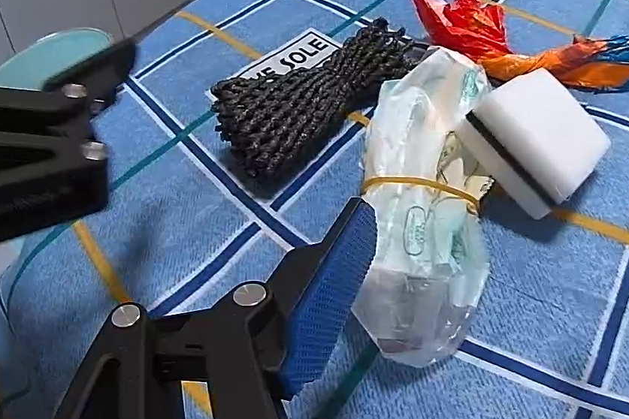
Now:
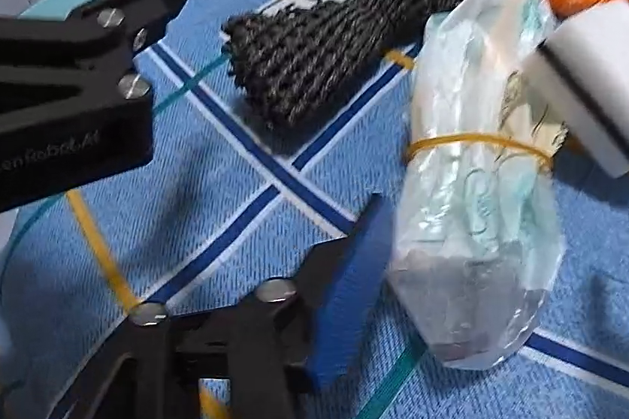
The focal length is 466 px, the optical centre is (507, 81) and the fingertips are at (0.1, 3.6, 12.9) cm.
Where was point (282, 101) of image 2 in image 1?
[262, 154]
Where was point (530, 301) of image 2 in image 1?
[459, 315]
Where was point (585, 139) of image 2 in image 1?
[507, 187]
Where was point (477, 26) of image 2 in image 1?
[423, 92]
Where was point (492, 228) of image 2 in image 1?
[427, 252]
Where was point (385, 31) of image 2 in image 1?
[347, 95]
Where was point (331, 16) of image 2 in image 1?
[303, 82]
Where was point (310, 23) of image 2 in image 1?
[285, 88]
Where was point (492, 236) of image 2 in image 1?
[427, 258]
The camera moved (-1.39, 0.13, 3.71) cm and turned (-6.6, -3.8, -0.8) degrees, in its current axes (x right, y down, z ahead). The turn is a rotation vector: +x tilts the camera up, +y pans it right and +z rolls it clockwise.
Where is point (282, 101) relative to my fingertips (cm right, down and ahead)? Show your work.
In image 1: (262, 154)
Lens distortion: too large to triangulate
Depth: about 15.9 cm
Right of the camera: about -8.4 cm
Down from the camera: about 0.8 cm
Offset = (right, down, depth) - fingertips = (-8.4, 0.8, 15.9) - (0.1, 3.6, 12.9) = (-8.5, -2.8, 3.0) cm
Between the fingers? no
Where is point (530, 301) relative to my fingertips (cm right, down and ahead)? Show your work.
In image 1: (459, 315)
Lens distortion: too large to triangulate
Depth: about 11.2 cm
Right of the camera: about 0.6 cm
Down from the camera: about 5.8 cm
Offset = (right, down, depth) - fingertips = (0.6, 5.8, 11.2) - (0.1, 3.6, 12.9) = (0.5, 2.2, -1.7) cm
Between the fingers? maybe
